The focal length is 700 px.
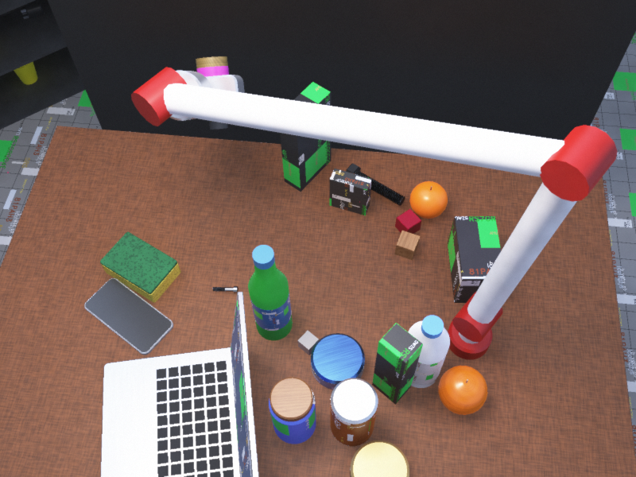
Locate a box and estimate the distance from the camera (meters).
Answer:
(471,253), 1.130 meters

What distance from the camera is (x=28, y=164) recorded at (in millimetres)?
2113

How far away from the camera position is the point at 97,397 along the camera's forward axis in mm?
1102

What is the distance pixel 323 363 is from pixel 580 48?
0.75 meters

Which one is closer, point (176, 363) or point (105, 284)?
point (176, 363)

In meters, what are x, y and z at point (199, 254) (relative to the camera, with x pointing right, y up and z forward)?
(-0.210, -0.029, 1.235)

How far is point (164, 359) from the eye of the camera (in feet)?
3.68

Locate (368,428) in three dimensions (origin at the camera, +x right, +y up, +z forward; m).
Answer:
(0.072, -0.272, 1.001)

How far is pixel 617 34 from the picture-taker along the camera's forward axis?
124.8 cm

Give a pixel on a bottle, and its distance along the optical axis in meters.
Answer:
(269, 296), 1.022 meters

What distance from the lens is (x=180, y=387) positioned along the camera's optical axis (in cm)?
109.6

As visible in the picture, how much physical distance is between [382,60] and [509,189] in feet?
1.15

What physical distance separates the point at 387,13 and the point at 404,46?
85 millimetres

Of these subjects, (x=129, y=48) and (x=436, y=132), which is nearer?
(x=436, y=132)

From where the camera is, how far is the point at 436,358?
1002mm

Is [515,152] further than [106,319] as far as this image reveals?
No

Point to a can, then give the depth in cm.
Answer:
(336, 359), 109.2 cm

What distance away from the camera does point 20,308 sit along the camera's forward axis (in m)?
1.19

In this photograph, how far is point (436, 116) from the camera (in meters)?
1.48

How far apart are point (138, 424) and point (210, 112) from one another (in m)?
0.50

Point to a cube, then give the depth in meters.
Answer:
[408, 222], 1.227 meters
